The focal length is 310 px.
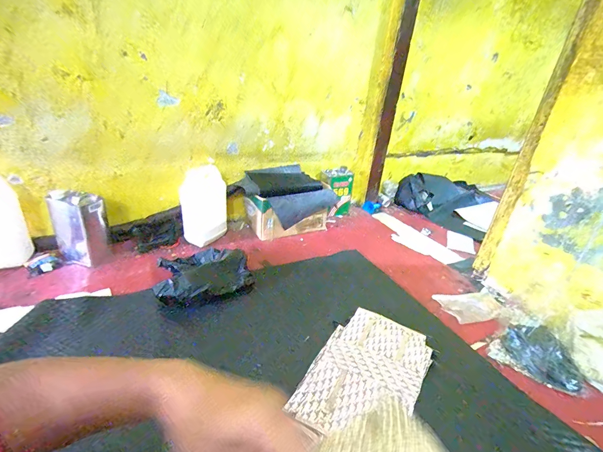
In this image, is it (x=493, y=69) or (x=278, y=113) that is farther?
(x=493, y=69)

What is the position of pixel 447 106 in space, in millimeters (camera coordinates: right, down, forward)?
(1017, -833, 2155)

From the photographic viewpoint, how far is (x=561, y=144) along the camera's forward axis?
1.040m

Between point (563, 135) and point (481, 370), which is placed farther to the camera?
point (563, 135)

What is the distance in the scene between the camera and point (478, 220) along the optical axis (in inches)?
85.51

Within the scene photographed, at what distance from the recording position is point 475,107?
2.359 meters

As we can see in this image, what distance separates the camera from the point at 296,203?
159.7 cm

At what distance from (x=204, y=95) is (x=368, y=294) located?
111.2 centimetres

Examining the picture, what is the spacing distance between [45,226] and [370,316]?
1423mm

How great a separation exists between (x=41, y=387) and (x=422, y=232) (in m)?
1.839

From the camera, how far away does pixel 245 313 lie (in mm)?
1049

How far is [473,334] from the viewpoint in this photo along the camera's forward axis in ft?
3.489

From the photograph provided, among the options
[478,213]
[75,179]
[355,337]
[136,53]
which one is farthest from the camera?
[478,213]

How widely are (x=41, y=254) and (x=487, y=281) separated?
182.1 cm

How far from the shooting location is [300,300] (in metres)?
1.131

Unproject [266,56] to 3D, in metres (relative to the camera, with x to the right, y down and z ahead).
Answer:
(-0.165, -0.799, 1.454)

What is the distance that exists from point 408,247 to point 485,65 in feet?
5.082

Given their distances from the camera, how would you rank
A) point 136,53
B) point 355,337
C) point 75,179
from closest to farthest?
point 355,337, point 136,53, point 75,179

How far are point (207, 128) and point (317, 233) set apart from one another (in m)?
0.752

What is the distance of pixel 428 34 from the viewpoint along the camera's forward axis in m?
1.775

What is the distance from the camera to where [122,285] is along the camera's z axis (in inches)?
45.75

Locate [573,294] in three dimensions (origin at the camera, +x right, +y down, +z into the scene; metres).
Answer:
(0.934, 0.236, 1.060)

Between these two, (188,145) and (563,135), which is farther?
(188,145)
